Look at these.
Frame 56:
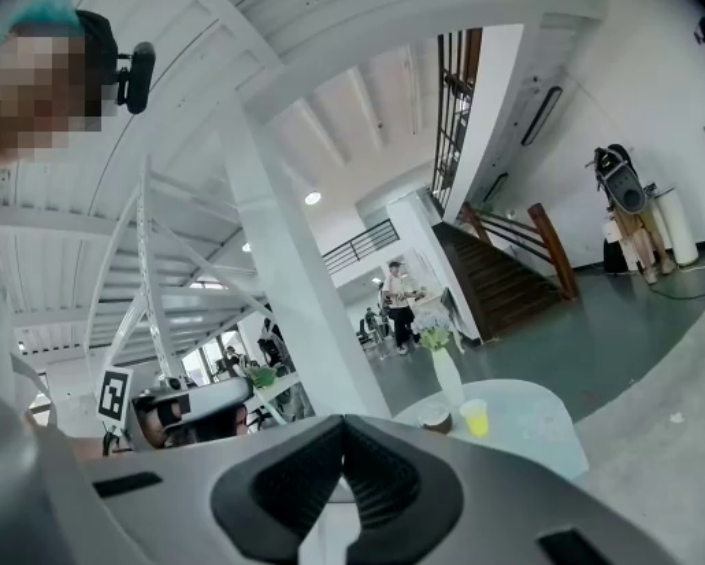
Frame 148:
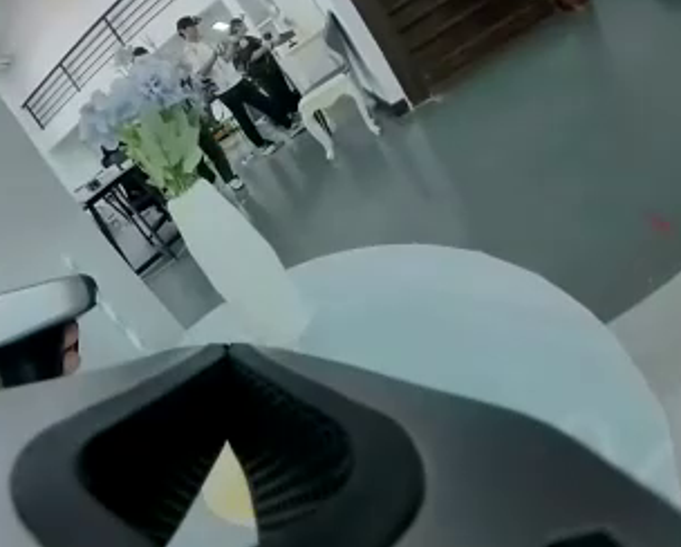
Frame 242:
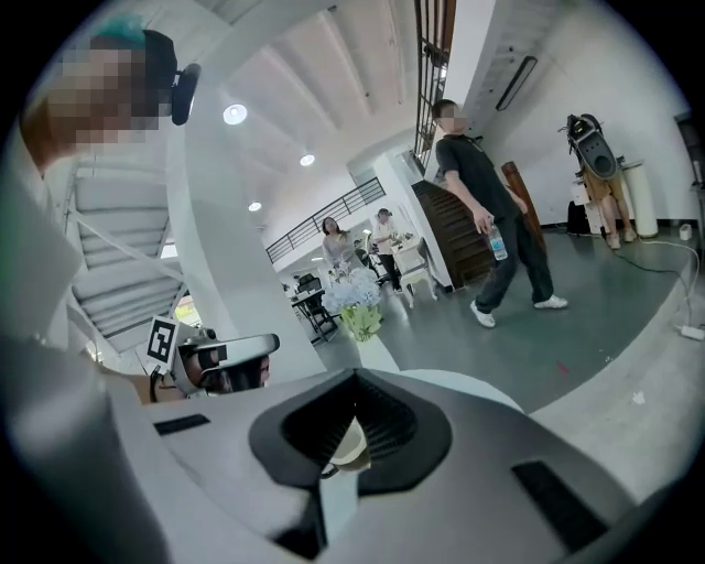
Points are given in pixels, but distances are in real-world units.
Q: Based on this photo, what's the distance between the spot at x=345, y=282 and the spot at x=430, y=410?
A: about 28.9 cm
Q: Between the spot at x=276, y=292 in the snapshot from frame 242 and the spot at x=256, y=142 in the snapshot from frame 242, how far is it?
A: about 522.2 cm
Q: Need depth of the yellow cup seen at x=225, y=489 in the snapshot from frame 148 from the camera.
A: about 28.3 cm
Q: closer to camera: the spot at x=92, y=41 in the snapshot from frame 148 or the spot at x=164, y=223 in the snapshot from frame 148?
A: the spot at x=164, y=223 in the snapshot from frame 148
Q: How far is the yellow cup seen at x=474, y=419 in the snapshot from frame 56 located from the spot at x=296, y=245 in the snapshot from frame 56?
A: about 80.5 cm
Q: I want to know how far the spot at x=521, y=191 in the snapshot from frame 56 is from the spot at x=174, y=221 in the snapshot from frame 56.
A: about 478.8 cm
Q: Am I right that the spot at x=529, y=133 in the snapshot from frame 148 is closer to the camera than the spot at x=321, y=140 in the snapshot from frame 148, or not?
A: yep
